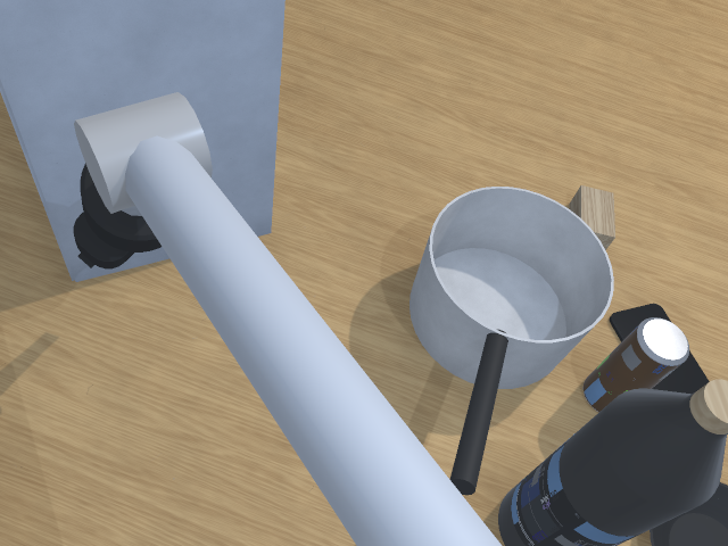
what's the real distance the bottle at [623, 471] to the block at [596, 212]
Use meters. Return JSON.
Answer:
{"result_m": 0.48}
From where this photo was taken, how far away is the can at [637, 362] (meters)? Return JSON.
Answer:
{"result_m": 0.65}
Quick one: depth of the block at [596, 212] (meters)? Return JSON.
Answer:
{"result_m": 0.86}
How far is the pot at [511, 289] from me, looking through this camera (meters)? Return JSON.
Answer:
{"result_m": 0.82}
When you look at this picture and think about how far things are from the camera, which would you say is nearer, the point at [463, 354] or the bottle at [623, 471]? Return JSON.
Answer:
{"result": "bottle at [623, 471]"}
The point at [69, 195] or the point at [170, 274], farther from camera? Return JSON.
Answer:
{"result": "point at [170, 274]"}
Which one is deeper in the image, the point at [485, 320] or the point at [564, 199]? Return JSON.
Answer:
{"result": "point at [564, 199]"}
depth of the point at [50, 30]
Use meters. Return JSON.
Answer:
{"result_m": 0.49}
